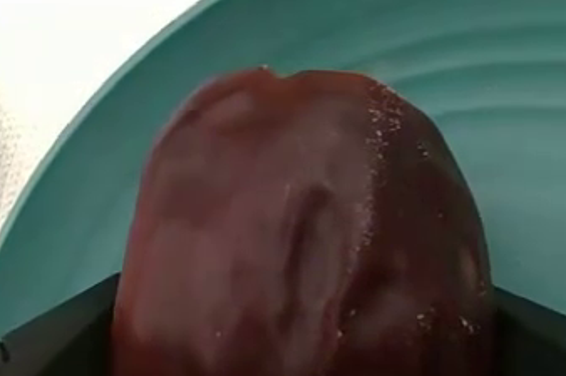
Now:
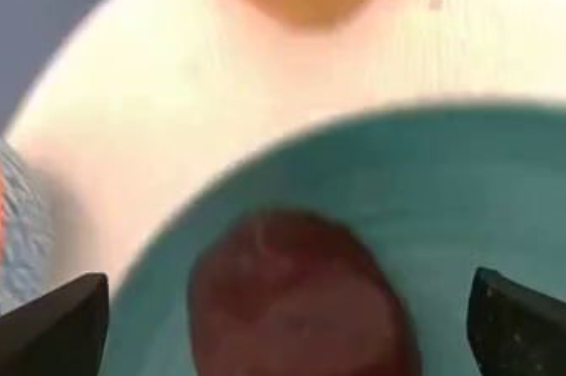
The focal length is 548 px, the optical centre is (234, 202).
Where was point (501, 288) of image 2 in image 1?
on the gripper
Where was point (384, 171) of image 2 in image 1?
[404, 14]
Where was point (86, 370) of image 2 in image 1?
on the gripper
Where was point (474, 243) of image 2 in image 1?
[543, 117]
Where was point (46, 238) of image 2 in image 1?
out of view
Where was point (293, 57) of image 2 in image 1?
out of view
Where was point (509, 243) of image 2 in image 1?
out of view
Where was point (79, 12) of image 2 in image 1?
out of view
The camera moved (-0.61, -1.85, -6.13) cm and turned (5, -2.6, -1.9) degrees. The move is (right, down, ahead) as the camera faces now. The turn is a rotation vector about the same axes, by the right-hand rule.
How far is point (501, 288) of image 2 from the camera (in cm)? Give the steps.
Same point in image 1: it moves with the camera, so can't triangulate
Depth ~ 9.6 cm
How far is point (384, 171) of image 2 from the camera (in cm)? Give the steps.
Same point in image 1: (404, 14)
Lens distortion: small
Corrected for the turn = (404, 14) rotated by (-5, 2.6, 1.9) degrees = (432, 70)
Parallax in y = 70 - 171 = -101 px
Pixels from centre = 70 - 202 = -132 px
Depth = (focal length * move down - pixels from centre * move ahead) / parallax = (548 * (-1.85) - (-132) * (-6.13)) / (-101) = (-1013.8 - 809.16) / (-101) = -1822.96 / (-101) = 18.0 cm
